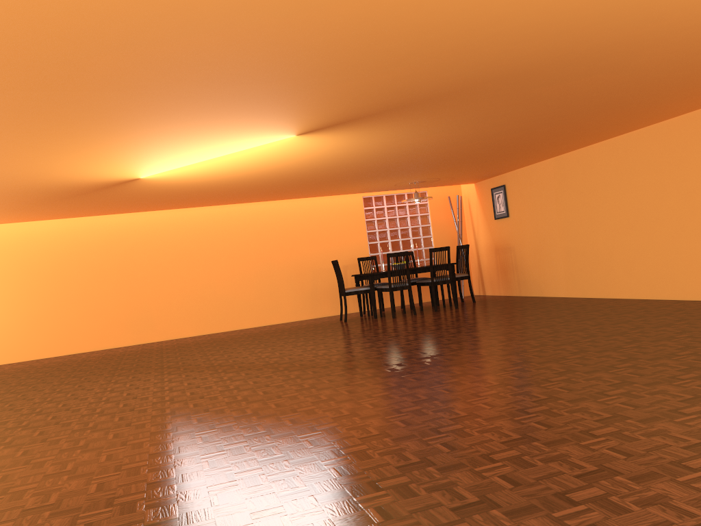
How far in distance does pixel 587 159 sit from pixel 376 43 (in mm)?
4787

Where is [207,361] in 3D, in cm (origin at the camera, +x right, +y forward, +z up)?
(-130, 552, -90)

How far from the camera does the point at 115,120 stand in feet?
11.5

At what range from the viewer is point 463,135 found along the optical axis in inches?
208

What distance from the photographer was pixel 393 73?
3.26 meters

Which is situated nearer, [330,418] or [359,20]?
[359,20]

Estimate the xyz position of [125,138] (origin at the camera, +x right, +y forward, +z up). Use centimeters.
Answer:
(-147, 396, 81)

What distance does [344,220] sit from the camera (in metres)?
9.06

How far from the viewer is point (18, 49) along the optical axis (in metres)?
2.37

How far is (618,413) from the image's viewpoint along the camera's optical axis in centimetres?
244

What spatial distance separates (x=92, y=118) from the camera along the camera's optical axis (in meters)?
3.41

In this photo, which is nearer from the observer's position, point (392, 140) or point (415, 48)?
point (415, 48)

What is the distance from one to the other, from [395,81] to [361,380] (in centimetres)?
179

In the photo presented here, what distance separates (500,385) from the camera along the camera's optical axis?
10.4ft

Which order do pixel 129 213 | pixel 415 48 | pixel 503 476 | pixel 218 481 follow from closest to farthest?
pixel 503 476 < pixel 218 481 < pixel 415 48 < pixel 129 213

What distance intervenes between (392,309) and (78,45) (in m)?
5.52

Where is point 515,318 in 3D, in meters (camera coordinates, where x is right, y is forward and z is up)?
(1.63, 5.99, -0.54)

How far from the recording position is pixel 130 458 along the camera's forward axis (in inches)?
104

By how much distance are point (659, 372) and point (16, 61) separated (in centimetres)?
326

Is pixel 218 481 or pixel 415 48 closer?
pixel 218 481

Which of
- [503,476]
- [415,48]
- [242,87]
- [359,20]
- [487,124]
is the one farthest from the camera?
[487,124]

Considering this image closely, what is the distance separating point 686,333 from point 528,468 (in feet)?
8.74

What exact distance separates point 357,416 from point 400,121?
236 centimetres
